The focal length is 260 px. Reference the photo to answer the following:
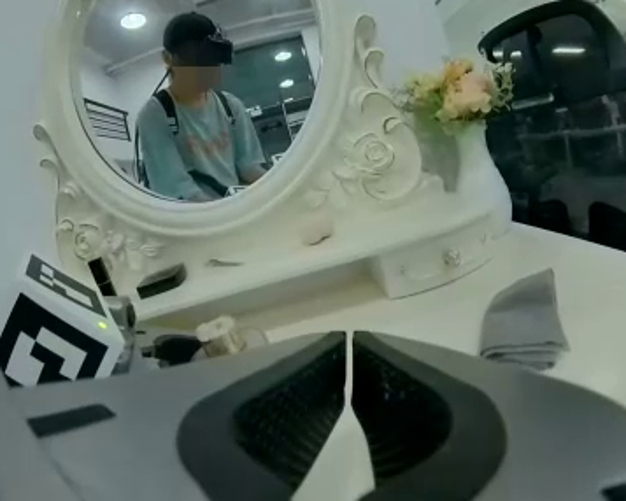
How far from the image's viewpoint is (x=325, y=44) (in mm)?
336

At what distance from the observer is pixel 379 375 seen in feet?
0.295

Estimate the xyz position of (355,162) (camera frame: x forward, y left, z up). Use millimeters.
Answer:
(382, -63, 134)

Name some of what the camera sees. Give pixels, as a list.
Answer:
- ornate white oval mirror [199,58]

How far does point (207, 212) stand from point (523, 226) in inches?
21.01

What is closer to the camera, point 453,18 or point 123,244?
point 123,244

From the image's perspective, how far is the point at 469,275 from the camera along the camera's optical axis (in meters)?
0.328

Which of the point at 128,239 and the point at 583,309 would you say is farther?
the point at 128,239

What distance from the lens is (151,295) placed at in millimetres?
359

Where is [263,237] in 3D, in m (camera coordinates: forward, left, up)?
(0.409, 0.075, 0.019)

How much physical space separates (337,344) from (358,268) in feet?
1.115

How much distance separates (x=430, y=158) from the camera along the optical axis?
394 mm

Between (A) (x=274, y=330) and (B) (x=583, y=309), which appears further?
(A) (x=274, y=330)

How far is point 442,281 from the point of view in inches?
12.80

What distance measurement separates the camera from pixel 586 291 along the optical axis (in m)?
0.203

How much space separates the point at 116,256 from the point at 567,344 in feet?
1.936

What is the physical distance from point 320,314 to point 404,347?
11.22 inches

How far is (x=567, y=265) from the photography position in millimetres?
254
